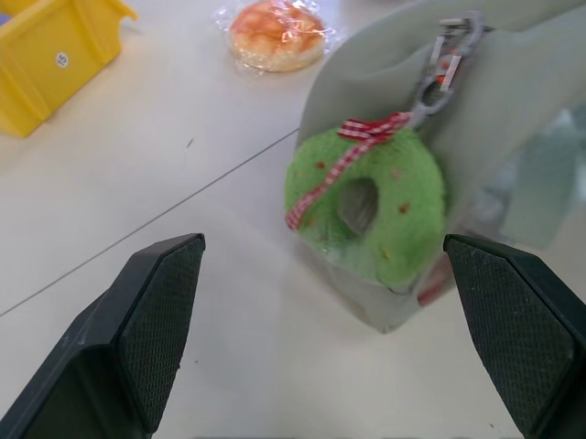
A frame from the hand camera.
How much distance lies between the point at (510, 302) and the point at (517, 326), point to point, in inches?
0.2 in
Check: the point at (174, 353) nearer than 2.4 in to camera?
no
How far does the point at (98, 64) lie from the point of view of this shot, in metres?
0.349 m
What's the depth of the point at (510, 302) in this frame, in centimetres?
7.3 cm
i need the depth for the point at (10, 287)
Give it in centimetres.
23.4 cm
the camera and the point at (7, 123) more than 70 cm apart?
no
